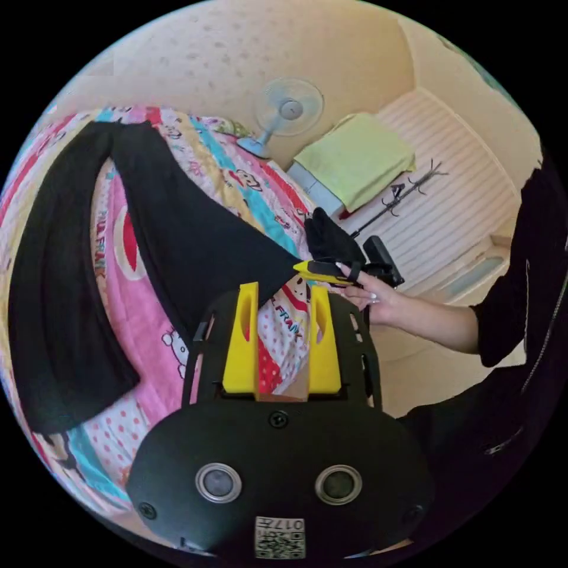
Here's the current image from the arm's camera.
What is the distance between the camera and the spot at pixel (338,219)? No need to be exact.
2025 millimeters
Check whether the spot at pixel (297,339) lies at a greater depth than the spot at pixel (190,289).
yes
Work out which of the spot at pixel (203,248) and the spot at pixel (213,206) is closer to the camera.
the spot at pixel (203,248)
Which is the closer of the two, the spot at pixel (264,156) or the spot at pixel (164,210)?
the spot at pixel (164,210)
